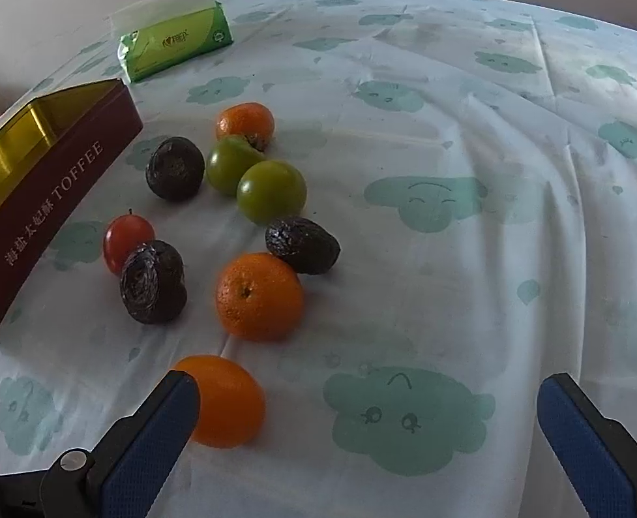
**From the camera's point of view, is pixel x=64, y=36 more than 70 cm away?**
Yes

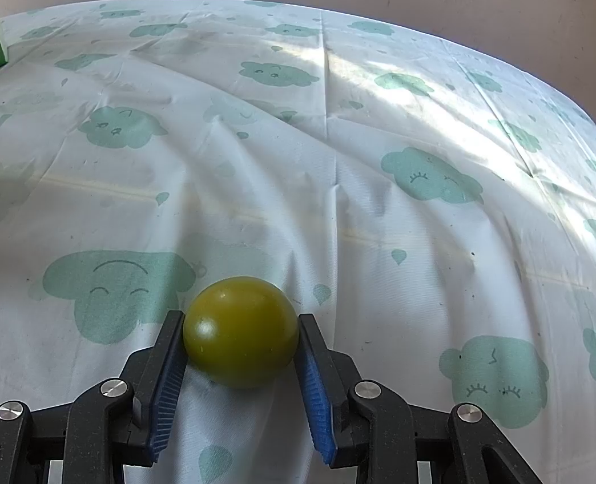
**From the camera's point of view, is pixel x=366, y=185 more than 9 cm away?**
Yes

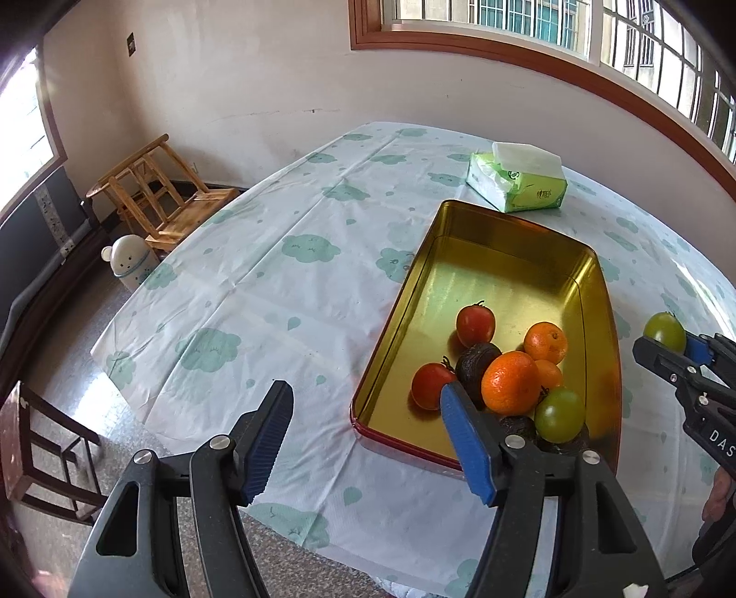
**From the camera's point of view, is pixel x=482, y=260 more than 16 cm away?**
Yes

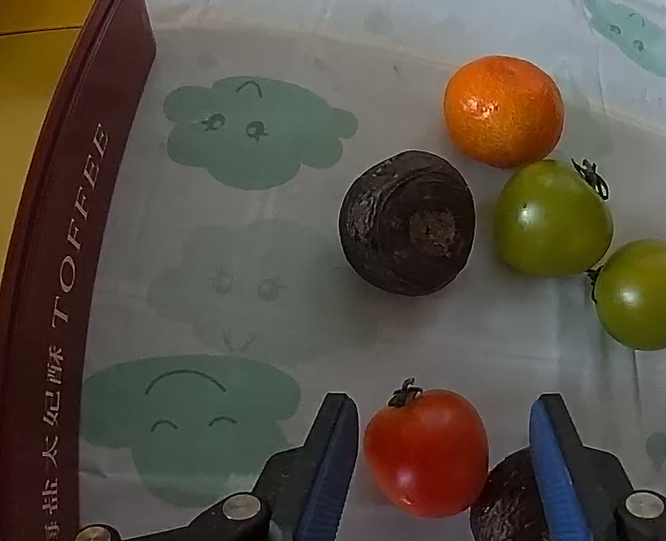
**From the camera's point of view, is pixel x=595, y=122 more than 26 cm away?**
No

